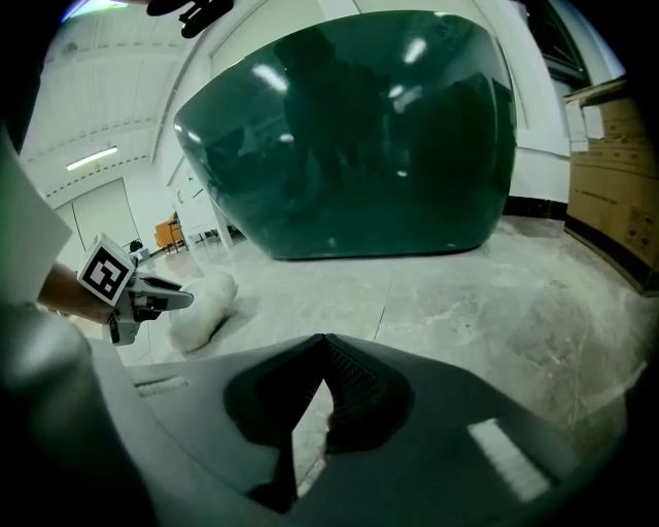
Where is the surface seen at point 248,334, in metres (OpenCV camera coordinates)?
(-0.139, 0.126, 0.238)

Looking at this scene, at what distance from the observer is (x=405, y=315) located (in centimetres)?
21.0

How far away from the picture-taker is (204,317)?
22.2 cm

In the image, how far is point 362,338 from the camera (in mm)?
195

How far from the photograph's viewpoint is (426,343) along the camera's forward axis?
162mm

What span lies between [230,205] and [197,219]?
96.4 centimetres

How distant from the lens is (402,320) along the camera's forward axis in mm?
203

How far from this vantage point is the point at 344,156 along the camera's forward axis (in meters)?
0.239

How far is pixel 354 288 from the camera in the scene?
295mm

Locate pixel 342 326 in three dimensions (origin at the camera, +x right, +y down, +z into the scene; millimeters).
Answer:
(19, 97, 220)

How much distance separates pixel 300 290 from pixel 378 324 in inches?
7.09

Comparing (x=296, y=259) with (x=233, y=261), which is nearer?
(x=296, y=259)

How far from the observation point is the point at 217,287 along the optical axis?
0.844ft

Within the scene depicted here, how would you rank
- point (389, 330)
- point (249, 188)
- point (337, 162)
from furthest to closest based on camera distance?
1. point (249, 188)
2. point (337, 162)
3. point (389, 330)

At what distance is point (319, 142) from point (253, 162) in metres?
0.153

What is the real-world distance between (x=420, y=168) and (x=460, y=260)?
0.221 metres
